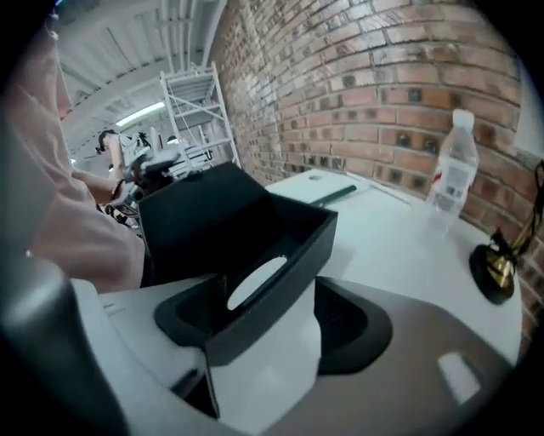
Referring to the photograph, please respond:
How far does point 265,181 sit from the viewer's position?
1155mm

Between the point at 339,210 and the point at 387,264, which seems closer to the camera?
the point at 387,264

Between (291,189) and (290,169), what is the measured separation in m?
0.378

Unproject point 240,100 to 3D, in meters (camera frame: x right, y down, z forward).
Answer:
(-0.257, -0.970, 0.865)

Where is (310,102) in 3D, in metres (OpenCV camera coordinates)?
(0.165, -0.469, 0.422)

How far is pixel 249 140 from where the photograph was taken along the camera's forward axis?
107.0 centimetres

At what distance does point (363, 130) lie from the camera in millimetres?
319

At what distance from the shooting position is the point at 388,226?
0.211 m

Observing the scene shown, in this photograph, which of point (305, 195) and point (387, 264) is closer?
point (387, 264)

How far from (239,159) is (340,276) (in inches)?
65.24

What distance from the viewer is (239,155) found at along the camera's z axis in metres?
1.480

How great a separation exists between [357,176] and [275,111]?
578 millimetres

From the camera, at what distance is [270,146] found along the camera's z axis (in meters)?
0.832

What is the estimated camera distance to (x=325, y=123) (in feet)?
1.397

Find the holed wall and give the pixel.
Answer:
[294, 256]

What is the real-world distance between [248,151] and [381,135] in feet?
3.716

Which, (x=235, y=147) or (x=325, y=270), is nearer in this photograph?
(x=325, y=270)

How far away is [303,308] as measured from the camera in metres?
0.146
